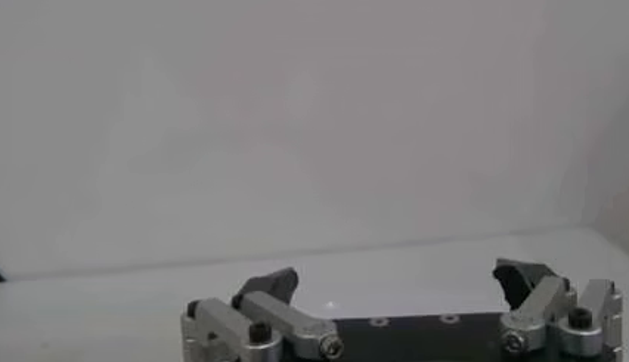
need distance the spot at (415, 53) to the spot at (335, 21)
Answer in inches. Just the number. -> 3.7
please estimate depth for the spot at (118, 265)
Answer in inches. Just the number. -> 24.8
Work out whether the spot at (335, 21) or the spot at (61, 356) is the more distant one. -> spot at (335, 21)
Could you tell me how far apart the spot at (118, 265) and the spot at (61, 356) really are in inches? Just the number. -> 7.3
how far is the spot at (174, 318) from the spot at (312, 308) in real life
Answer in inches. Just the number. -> 5.3
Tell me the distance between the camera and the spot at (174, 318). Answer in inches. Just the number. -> 19.5
